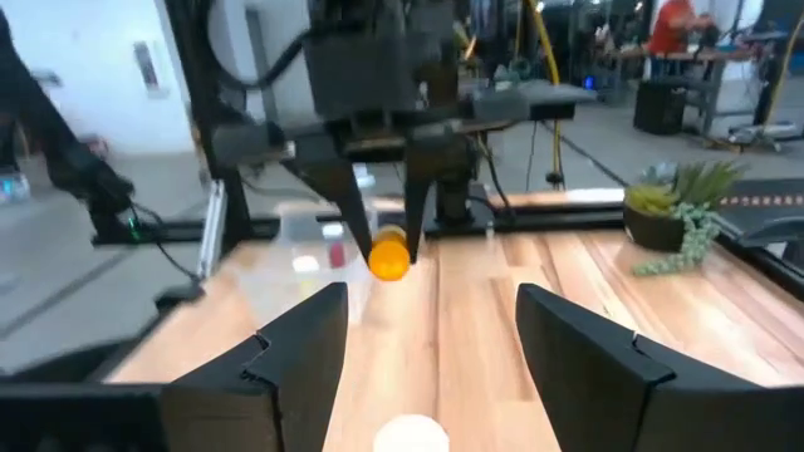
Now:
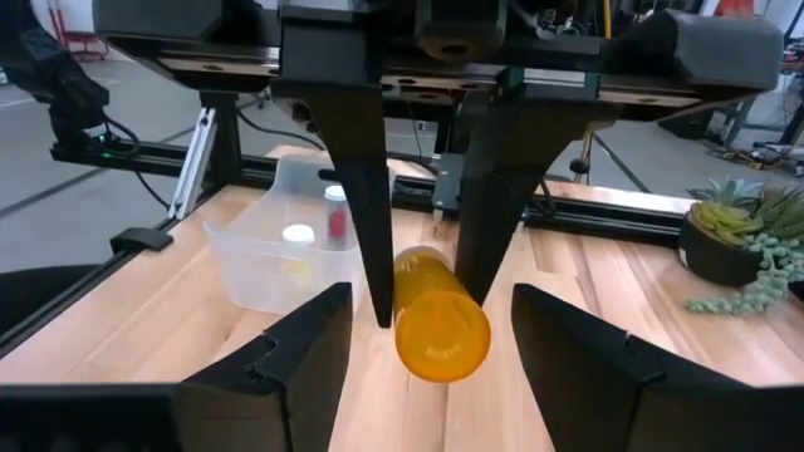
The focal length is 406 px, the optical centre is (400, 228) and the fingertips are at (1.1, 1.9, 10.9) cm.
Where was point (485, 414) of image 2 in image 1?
[470, 372]
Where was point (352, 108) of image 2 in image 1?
[333, 171]
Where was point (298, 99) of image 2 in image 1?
[304, 173]
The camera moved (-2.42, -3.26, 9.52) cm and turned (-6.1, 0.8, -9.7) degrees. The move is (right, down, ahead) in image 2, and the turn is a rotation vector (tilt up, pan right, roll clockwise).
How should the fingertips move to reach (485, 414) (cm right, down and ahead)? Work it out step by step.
Same point in image 1: (470, 372)
Lens distortion: small
Corrected for the turn = (470, 372) rotated by (6.1, -0.8, 9.7) degrees = (441, 334)
Disparity in y = 334 - 414 = -80 px
Pixels from centre = 334 - 228 = 106 px
Depth = (focal length * move down - pixels from centre * move ahead) / disparity = (406 * (-3.26) - 106 * 9.52) / (-80) = (-1323.56 - 1009.12) / (-80) = -2332.68 / (-80) = 29.2 cm
Right of the camera ~ 6.2 cm
Down from the camera ~ 13.5 cm
From the fingertips = (right, down, depth) - fingertips = (6.2, 13.5, 29.2) - (1.1, 1.9, 10.9) = (5.1, 11.6, 18.3) cm
Would the fingertips close on that exact spot? no
